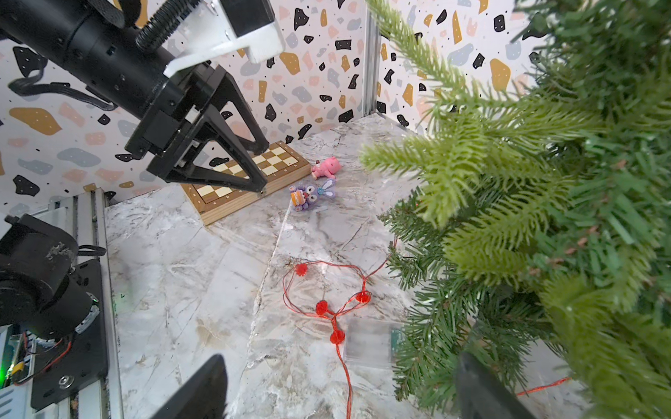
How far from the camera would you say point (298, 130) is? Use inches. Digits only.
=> 32.6
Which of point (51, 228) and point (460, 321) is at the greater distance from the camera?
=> point (51, 228)
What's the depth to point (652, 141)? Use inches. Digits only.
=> 4.7
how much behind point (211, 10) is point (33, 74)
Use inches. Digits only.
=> 11.6
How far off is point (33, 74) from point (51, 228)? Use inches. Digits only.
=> 12.6
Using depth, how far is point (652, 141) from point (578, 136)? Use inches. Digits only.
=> 1.0
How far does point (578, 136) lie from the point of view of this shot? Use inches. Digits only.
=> 5.2
